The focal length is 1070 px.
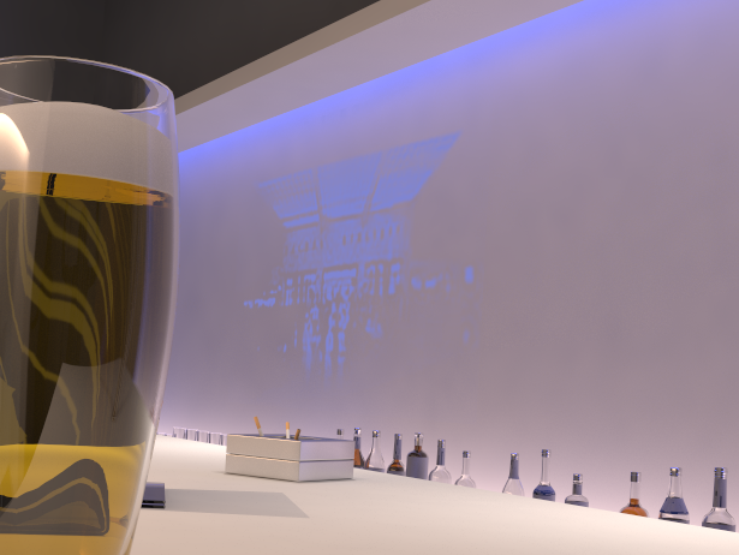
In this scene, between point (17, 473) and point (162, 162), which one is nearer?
point (17, 473)

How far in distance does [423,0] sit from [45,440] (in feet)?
10.3

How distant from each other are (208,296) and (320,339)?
3.90 feet

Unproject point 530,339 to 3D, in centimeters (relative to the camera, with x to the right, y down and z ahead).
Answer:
(54, 21, 357)

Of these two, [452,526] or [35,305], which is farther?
[452,526]

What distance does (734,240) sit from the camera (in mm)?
2945

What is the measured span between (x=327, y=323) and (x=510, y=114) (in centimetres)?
133

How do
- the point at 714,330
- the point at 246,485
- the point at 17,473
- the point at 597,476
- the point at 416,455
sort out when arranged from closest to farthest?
the point at 17,473, the point at 246,485, the point at 714,330, the point at 597,476, the point at 416,455

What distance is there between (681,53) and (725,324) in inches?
32.4

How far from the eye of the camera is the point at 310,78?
430 centimetres

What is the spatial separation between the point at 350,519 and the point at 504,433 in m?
2.73

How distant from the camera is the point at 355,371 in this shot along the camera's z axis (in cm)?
442

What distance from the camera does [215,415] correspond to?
5.45 m

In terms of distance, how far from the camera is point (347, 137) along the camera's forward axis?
4.67 metres

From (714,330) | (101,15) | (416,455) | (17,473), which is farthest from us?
(101,15)

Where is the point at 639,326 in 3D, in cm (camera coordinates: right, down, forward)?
(80, 15, 319)

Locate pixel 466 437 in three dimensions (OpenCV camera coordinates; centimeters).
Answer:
(35, 57, 378)

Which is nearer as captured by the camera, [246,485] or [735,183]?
[246,485]

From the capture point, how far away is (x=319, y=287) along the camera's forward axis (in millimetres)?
4732

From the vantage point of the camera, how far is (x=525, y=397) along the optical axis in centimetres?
355

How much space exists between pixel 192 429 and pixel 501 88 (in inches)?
90.9

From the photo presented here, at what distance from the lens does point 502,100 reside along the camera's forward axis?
12.6 feet

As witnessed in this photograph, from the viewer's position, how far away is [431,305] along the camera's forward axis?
13.2ft
